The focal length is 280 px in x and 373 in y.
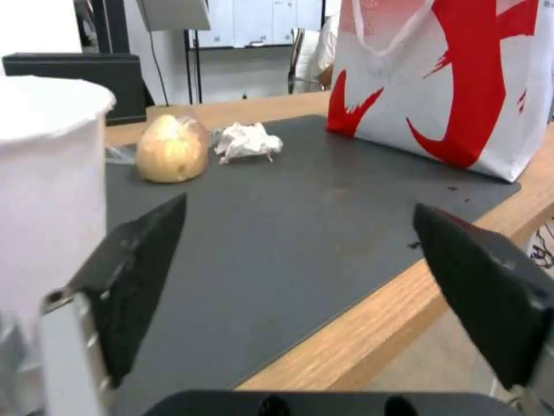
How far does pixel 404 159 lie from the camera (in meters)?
0.408

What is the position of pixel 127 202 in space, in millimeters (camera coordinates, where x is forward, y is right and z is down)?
(288, -154, -5)

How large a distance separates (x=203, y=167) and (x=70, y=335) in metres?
0.290

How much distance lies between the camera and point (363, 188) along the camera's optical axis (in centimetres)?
33.2

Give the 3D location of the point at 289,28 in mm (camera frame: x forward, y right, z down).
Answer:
(3165, 153, -1536)

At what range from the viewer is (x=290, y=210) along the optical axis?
0.286 metres

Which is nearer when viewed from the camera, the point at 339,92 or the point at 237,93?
the point at 339,92

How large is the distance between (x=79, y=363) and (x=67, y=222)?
0.118m

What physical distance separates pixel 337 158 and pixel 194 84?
2.768 metres

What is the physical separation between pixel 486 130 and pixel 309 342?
0.309 m

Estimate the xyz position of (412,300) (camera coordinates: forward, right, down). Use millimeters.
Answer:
(193, 95, 47)

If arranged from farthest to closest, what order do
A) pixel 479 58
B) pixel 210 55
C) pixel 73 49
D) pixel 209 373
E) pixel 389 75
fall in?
1. pixel 210 55
2. pixel 73 49
3. pixel 389 75
4. pixel 479 58
5. pixel 209 373

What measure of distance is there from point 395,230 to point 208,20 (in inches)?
65.79

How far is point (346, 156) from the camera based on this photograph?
415 millimetres

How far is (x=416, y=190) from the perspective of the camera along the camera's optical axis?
32.2cm

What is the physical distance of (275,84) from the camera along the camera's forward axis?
3.367 metres

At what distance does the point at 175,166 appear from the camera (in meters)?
0.311

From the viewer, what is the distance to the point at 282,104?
72.5 centimetres

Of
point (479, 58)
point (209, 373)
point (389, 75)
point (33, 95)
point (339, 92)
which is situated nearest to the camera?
point (209, 373)

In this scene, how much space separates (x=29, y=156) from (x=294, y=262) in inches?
6.53

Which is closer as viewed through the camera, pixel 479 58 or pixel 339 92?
pixel 479 58

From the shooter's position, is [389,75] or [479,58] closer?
[479,58]

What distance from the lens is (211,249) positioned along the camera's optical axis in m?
0.233
